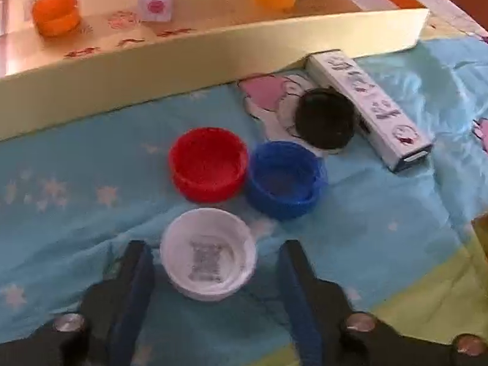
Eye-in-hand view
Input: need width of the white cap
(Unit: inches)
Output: 1.2 inches
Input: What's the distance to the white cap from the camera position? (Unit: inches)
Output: 4.8 inches
